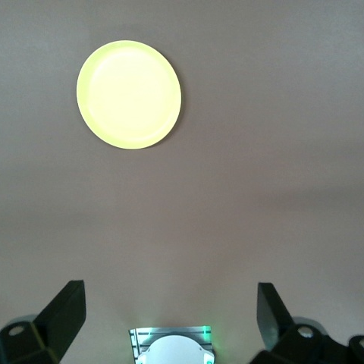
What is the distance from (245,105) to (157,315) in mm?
514

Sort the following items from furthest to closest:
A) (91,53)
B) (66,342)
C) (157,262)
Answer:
(157,262), (91,53), (66,342)

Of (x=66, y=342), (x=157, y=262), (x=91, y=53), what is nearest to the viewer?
(x=66, y=342)

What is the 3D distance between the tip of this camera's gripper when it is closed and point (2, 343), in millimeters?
85

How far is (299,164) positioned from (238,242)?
204mm

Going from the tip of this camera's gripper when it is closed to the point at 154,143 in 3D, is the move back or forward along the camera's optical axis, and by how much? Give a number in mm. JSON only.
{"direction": "forward", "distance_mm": 400}

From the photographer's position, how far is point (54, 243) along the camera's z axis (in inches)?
25.38

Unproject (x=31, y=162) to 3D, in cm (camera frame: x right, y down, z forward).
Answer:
(-29.7, -3.8, 59.0)

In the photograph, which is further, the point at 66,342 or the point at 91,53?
the point at 91,53

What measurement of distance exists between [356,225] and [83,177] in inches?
22.43

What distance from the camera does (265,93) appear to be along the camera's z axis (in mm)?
523

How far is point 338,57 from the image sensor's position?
497 millimetres

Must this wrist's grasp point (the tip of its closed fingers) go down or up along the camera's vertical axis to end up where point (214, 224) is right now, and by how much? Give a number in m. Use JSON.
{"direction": "down", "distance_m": 0.027}

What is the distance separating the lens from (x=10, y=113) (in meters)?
0.561

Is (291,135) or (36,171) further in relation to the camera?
(36,171)

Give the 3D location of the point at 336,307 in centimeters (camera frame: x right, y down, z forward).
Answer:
(35.7, 29.1, 65.9)

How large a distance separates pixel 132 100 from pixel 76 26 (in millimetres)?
152

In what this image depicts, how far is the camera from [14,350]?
9.8cm

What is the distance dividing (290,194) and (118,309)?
47.1 cm

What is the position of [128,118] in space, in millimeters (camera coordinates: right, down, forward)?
(-99, -117, 548)

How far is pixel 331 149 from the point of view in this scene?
0.547 m

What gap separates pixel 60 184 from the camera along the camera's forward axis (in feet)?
1.969

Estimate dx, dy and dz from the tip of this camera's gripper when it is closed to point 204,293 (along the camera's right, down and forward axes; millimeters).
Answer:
(57, 193, 501)

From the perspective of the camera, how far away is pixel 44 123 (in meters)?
0.564

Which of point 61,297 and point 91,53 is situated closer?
point 61,297

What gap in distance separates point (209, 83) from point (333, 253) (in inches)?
17.34

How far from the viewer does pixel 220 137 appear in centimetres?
55.3
